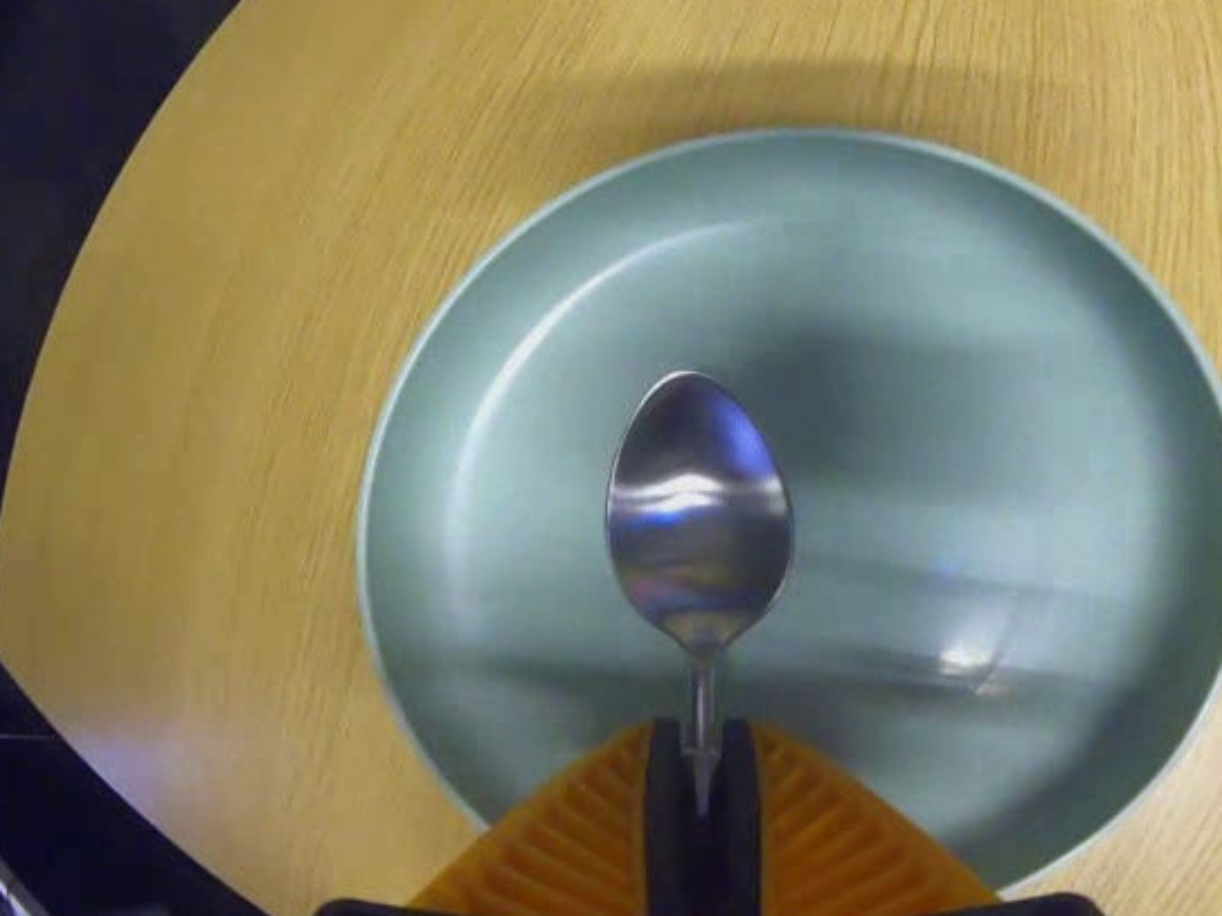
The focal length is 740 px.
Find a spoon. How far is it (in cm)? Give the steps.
Position in the image: (698, 509)
Endpoints: (637, 610), (791, 557)
Apparent size = √((791 - 637)² + (610 - 557)²) = 163 px
True size ≈ 3.4 cm
Distance = focal length × true size / apparent size = 740 × 3.4 / 163 = 15.4 cm
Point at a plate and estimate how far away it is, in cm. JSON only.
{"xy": [957, 356], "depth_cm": 16.3}
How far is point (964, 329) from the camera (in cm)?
16.3
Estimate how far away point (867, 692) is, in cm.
15.2
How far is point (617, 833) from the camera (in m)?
0.098
